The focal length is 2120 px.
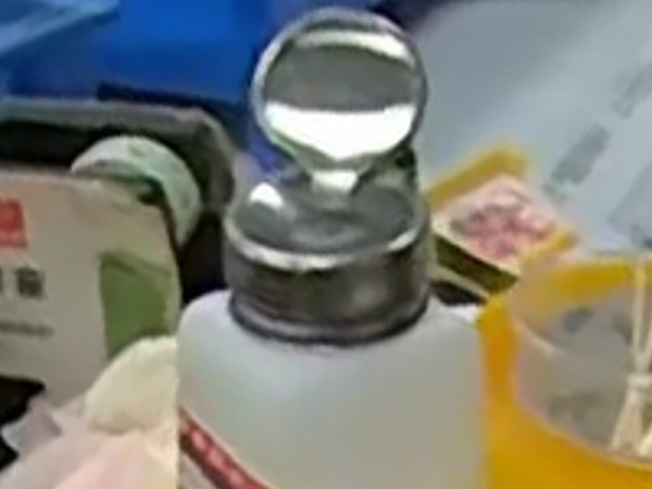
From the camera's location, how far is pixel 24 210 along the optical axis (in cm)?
54.6

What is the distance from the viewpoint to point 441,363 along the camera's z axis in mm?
414

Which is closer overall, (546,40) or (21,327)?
(21,327)

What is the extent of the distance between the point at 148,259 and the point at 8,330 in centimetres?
4.8

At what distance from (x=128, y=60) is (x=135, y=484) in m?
0.22

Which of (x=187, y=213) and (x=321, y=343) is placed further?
(x=187, y=213)

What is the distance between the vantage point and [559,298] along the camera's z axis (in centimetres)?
51.5

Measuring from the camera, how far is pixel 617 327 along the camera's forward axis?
519 millimetres

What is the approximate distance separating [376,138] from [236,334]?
0.152ft

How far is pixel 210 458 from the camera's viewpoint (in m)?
0.42

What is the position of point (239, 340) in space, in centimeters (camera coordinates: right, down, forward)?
(-1.7, 1.9, 41.2)

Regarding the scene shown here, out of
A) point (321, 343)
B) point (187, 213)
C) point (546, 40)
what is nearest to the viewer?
point (321, 343)

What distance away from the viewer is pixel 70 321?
0.55m

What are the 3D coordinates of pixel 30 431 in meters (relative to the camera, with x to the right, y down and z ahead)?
(-0.077, 0.049, 0.563)

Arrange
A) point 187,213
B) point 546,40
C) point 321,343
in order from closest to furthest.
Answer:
point 321,343 → point 187,213 → point 546,40

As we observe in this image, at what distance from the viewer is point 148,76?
701mm

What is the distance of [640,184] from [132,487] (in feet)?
0.58

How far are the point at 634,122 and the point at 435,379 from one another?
231mm

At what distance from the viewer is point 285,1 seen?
677mm

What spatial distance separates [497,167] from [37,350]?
176mm

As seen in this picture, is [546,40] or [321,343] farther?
[546,40]

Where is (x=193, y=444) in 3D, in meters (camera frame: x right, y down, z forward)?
(-0.026, 0.040, 0.429)

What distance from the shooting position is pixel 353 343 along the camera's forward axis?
1.311 feet
